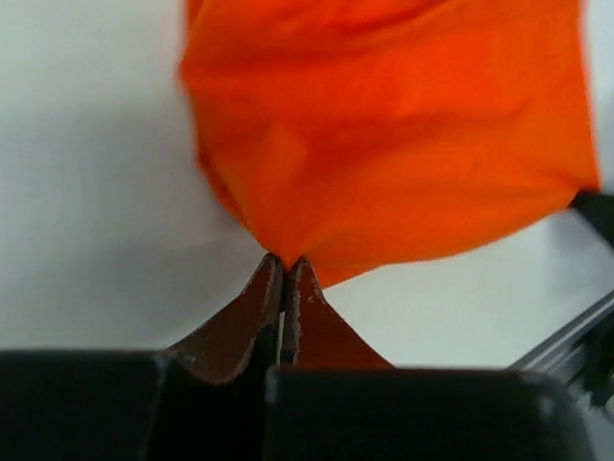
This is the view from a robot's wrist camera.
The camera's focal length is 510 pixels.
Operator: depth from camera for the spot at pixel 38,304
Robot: 15.6 centimeters
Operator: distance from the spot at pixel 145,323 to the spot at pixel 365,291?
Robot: 10.5 centimeters
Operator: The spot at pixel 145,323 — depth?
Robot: 17.8 centimeters
